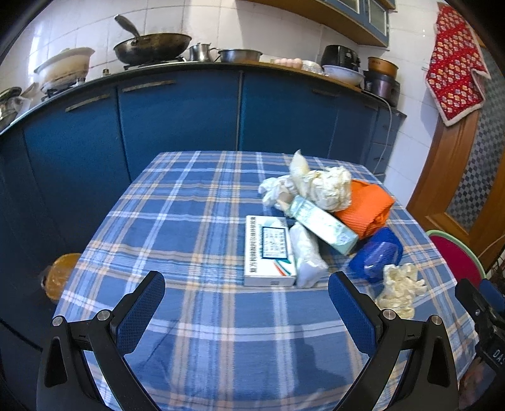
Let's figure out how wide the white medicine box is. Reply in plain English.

49 mm, roughly.

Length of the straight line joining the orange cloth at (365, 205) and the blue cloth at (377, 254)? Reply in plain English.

Close to 61 mm.

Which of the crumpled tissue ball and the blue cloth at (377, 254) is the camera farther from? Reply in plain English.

The blue cloth is further.

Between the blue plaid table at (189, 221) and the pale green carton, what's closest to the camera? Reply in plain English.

The pale green carton.

